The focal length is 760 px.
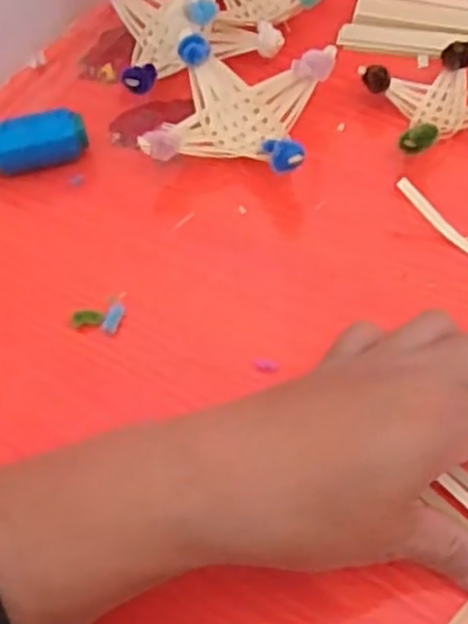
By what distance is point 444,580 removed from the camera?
0.910ft

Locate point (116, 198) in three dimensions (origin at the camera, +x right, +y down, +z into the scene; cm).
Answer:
(-6.1, -6.0, 40.0)

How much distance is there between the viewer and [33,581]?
0.219m

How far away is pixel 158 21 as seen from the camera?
466 millimetres

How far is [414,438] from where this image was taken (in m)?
0.239

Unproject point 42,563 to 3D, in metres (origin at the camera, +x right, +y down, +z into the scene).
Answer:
(-0.054, 0.071, 0.219)

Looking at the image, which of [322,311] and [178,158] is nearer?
[322,311]

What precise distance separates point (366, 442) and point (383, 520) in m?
0.028

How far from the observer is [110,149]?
0.420m

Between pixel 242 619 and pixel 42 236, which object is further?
pixel 42 236

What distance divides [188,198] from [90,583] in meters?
0.223

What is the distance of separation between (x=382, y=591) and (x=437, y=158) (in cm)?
23.2

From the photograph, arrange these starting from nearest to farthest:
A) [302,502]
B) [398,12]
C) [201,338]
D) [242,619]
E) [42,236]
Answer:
[302,502] → [242,619] → [201,338] → [42,236] → [398,12]

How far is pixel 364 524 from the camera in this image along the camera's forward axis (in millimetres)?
237

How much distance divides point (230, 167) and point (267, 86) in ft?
0.177

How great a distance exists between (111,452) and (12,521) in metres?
0.035

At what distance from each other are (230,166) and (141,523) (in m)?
0.230

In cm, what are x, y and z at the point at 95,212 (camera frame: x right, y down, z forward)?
(-7.1, -5.1, 39.5)

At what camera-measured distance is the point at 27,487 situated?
0.229 metres

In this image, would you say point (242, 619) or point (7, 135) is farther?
point (7, 135)

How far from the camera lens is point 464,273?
0.352 meters

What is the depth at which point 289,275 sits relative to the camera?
364mm

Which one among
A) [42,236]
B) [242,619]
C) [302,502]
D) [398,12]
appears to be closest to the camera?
[302,502]
